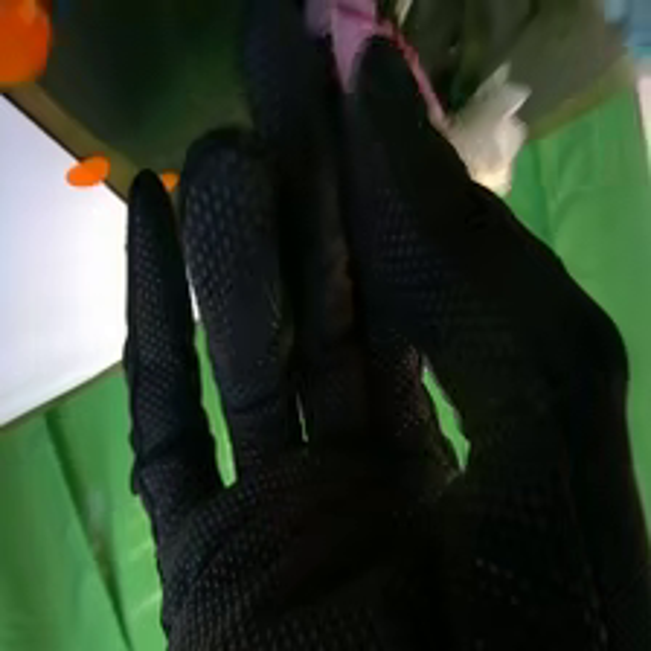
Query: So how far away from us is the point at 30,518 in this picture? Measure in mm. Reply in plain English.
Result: Somewhere near 789 mm.
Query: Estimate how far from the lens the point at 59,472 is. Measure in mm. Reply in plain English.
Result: It's about 806 mm away.
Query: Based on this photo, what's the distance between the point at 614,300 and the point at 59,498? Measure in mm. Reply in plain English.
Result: The distance is about 1484 mm.
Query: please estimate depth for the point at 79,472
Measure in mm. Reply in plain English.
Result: It's 816 mm away.
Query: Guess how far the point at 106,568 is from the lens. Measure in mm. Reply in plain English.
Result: Estimated at 817 mm.
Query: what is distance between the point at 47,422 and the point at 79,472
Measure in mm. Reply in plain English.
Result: Best guess: 101 mm.
